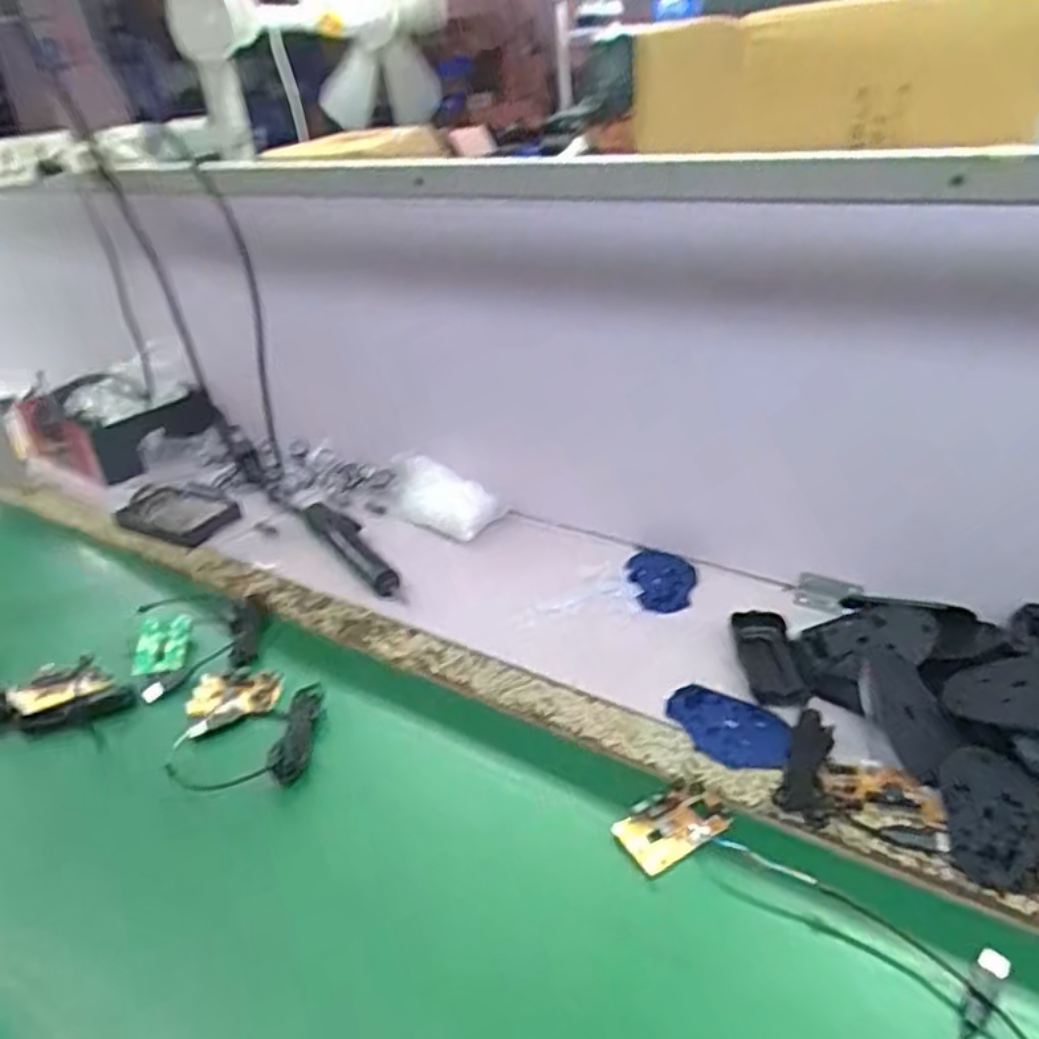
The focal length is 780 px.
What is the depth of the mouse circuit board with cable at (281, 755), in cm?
66.5
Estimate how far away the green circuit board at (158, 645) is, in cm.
77.5
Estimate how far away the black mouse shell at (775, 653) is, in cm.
70.3
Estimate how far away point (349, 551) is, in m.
0.891
